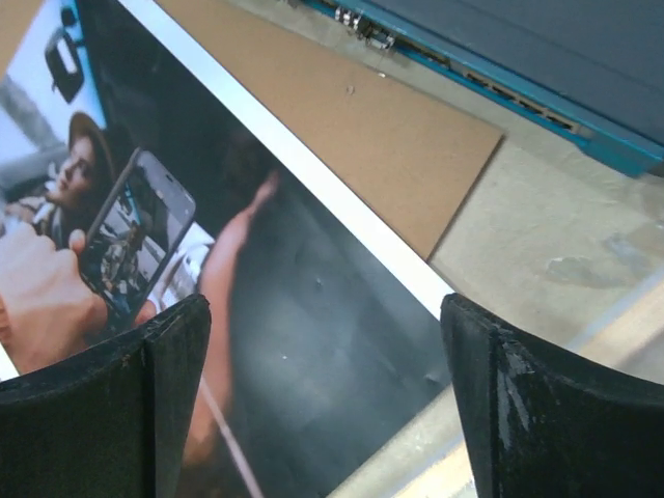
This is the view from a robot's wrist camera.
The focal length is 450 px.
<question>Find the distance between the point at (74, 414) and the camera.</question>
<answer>7.0 cm</answer>
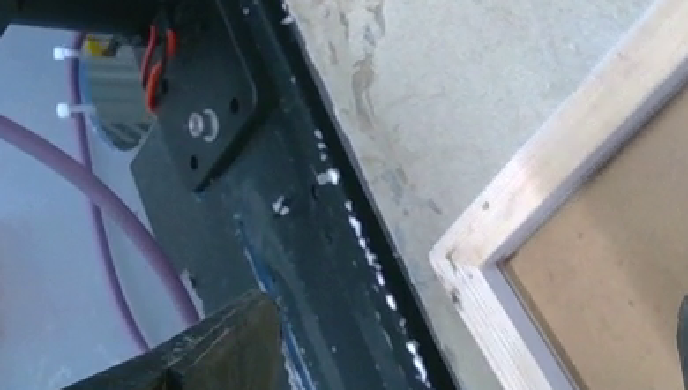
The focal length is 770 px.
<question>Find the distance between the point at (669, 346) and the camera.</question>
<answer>17.3 cm</answer>
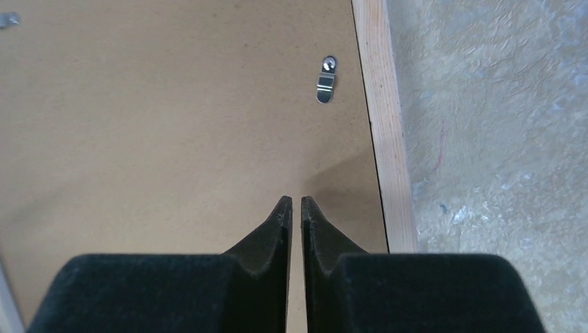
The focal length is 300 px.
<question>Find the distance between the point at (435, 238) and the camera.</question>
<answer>17.3 cm</answer>
